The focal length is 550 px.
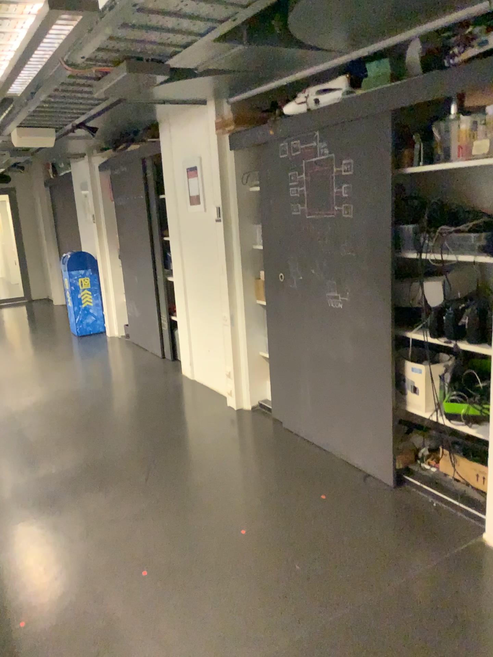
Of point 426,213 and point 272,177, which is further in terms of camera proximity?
point 272,177

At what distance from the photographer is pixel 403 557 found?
2.31 meters

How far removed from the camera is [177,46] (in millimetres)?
2072

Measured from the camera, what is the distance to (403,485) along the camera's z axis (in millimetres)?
2895

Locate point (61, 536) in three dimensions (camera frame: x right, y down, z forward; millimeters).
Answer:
(-890, 1042, 2639)

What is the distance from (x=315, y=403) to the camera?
3371mm

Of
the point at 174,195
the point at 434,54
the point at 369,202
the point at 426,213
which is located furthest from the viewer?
the point at 174,195

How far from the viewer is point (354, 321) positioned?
293cm

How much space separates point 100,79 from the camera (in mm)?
2359

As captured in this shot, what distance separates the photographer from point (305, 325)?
334 cm

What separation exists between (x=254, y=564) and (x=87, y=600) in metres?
0.69

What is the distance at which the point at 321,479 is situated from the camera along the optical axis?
3.02 metres

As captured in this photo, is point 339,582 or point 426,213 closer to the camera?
point 339,582

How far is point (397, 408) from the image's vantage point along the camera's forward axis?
3.06 metres

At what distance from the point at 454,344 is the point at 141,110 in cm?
276

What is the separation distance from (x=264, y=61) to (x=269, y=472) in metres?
2.18

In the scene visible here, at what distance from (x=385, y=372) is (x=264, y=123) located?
180 cm

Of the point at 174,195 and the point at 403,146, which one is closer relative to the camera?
the point at 403,146

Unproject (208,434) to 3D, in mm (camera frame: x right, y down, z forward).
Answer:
(-257, 774, 3748)

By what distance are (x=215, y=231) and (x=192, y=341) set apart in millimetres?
1203

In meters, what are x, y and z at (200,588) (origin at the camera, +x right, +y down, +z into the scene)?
(-0.18, 1.08, 2.21)

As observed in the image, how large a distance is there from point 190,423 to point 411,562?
2019 mm

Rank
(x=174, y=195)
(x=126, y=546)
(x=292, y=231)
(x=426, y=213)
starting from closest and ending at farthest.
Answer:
1. (x=126, y=546)
2. (x=426, y=213)
3. (x=292, y=231)
4. (x=174, y=195)
